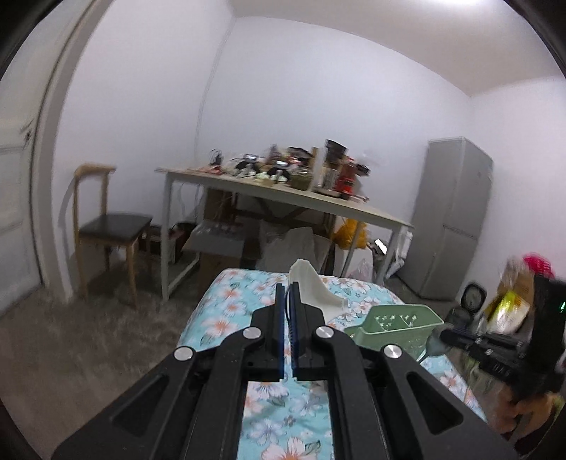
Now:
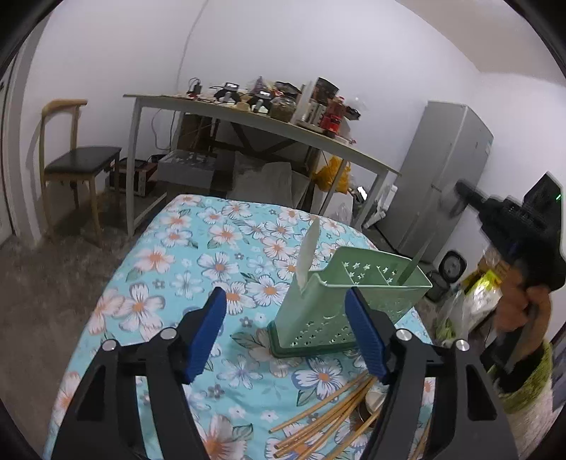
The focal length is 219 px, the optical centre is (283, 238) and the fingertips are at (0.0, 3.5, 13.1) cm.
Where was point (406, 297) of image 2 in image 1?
[424, 334]
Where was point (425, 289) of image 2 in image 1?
[437, 327]
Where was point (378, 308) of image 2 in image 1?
[404, 345]
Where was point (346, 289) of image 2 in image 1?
[380, 334]
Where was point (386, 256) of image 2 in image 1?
[406, 306]
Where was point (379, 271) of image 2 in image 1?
[401, 319]
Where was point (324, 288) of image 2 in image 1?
[365, 336]
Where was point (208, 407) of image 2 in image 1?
[285, 433]
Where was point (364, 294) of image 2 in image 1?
[393, 337]
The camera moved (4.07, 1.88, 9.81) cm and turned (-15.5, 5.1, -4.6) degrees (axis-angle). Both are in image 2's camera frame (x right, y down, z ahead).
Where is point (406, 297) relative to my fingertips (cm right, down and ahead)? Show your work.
Match in image 1: (424, 334)
Lens distortion: too large to triangulate
Depth by eye ≈ 23.8 cm
Right of the camera ≈ 15.6 cm
Down from the camera ≈ 7.4 cm
From the fingertips = (right, down, depth) - fingertips = (15.6, 7.4, 23.8) - (0.0, 3.5, 13.1) = (15.6, 3.9, 10.7) cm
If I closed now, would that point be between the fingertips? no
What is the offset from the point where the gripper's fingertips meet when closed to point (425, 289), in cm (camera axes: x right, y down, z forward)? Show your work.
Match in image 1: (437, 327)
Lens distortion: too large to triangulate
Depth by eye ≈ 23.8 cm
Right of the camera ≈ 18.8 cm
Down from the camera ≈ 6.7 cm
From the fingertips = (right, down, depth) - fingertips = (18.8, 6.7, 23.8) - (0.0, 3.5, 13.1) = (18.8, 3.2, 10.7) cm
If I closed now, would that point be between the fingertips? no
